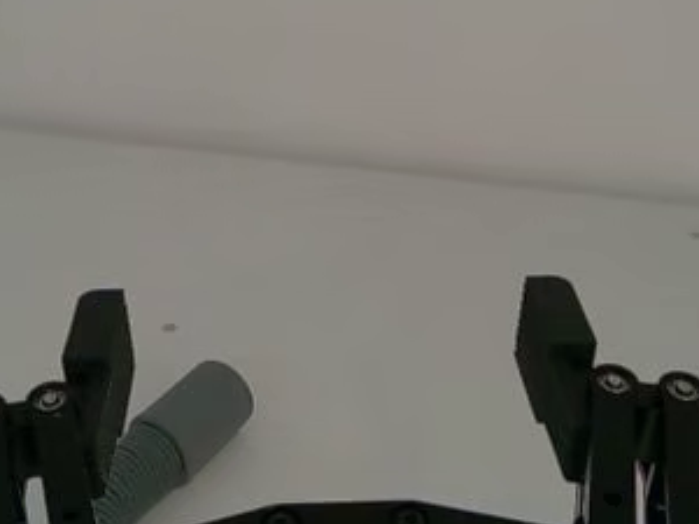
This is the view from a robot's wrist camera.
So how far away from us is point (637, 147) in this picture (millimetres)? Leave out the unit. 506
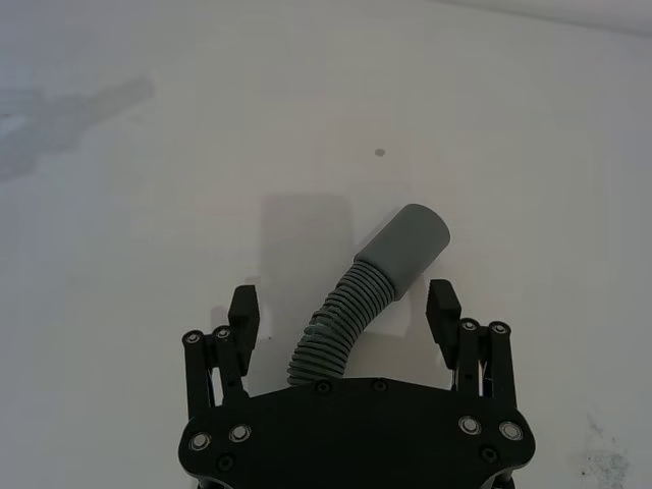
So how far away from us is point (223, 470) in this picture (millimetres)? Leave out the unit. 96
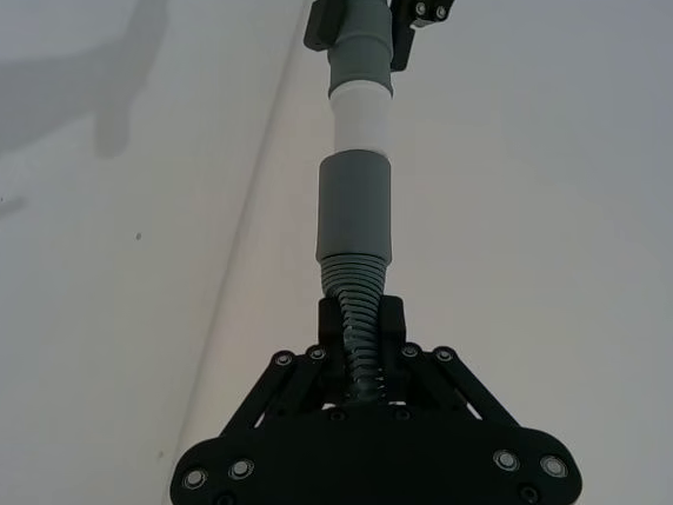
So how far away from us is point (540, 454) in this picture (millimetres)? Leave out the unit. 107
